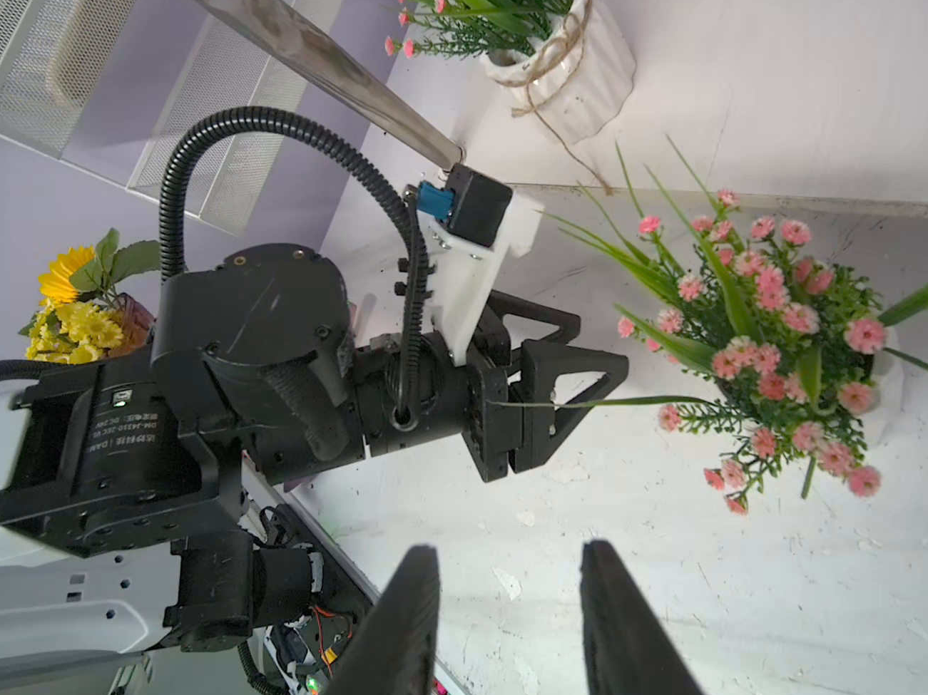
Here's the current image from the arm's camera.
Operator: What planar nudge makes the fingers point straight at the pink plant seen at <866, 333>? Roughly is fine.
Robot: right by 12 centimeters, up by 1 centimeter
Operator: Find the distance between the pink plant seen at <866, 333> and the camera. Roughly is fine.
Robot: 15 centimeters
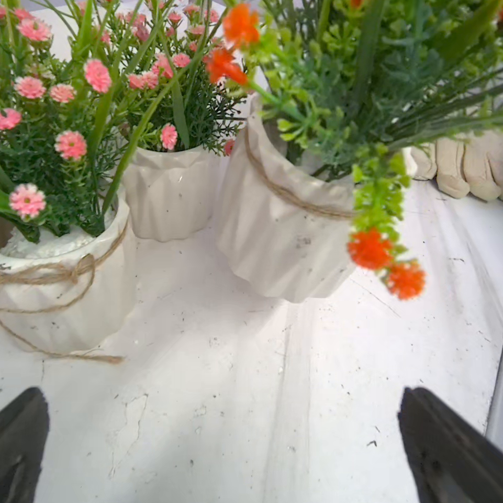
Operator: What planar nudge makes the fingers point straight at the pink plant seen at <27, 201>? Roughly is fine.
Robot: left by 7 centimeters, up by 3 centimeters
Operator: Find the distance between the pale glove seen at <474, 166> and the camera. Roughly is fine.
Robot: 41 centimeters
